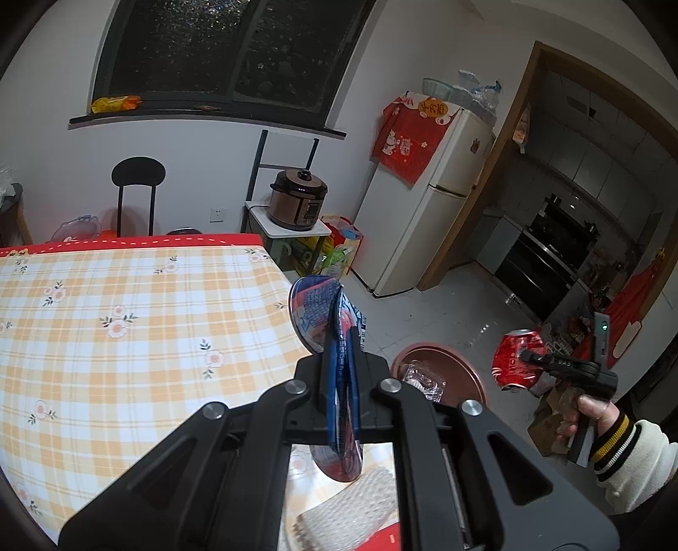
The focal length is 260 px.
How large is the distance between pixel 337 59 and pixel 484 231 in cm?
228.0

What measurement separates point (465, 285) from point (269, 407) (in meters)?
2.80

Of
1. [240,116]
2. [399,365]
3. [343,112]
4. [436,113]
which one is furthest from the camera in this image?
[343,112]

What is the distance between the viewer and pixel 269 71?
110.7 cm

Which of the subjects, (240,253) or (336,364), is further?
(240,253)

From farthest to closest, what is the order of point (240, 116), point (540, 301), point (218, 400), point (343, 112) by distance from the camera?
point (540, 301)
point (343, 112)
point (240, 116)
point (218, 400)

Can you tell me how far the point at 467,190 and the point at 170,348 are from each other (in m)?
1.82

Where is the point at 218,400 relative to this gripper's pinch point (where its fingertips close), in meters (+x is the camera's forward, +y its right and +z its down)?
(0.163, -0.163, 0.140)

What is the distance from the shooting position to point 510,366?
34.5 centimetres

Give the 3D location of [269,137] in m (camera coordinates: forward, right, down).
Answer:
(1.265, -0.389, -0.735)

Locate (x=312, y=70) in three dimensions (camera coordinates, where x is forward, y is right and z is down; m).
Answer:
(1.243, -0.171, -1.217)

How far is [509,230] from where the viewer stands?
103.98 inches

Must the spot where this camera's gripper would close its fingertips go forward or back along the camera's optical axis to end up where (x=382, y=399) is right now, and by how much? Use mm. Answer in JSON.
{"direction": "back", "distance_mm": 52}

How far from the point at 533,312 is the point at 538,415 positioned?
5.245 ft

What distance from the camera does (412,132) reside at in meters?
1.39

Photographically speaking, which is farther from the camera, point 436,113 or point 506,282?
point 506,282

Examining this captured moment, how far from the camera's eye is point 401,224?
5.176 feet

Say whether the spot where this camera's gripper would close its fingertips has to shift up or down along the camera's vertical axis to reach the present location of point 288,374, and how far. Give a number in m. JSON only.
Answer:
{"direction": "down", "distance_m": 0.118}

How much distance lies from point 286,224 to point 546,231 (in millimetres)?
3207

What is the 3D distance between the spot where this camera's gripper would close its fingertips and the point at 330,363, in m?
0.04

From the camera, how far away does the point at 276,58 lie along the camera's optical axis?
107.0 centimetres

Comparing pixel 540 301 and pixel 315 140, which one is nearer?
pixel 315 140

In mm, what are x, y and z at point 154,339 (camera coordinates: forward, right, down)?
(319, -287, 106)

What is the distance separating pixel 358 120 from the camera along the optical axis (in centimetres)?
150.2

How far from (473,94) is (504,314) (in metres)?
2.17

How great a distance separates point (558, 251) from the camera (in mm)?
2444

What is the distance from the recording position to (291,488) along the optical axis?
0.23 meters
